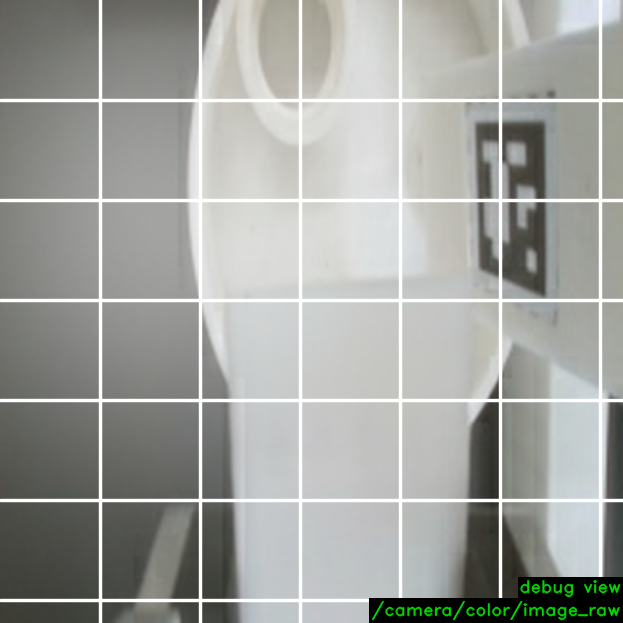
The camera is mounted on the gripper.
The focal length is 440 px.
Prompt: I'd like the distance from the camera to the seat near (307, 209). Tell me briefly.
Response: Close to 0.154 m.

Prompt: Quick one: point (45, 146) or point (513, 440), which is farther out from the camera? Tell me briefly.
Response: point (513, 440)

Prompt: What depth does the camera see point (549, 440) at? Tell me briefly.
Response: Around 0.146 m.

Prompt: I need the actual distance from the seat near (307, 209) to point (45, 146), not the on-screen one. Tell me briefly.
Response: I get 0.086 m.

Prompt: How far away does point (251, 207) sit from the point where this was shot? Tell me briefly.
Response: Roughly 0.151 m from the viewpoint.

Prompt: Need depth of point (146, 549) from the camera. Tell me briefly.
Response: About 0.160 m.

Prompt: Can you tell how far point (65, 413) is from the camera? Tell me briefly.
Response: Looks like 0.152 m.

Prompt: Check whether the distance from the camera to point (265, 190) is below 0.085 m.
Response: nope

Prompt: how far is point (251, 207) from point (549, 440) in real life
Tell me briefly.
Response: That's roughly 0.109 m.

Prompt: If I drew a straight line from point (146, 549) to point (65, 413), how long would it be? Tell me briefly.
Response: I get 0.039 m.

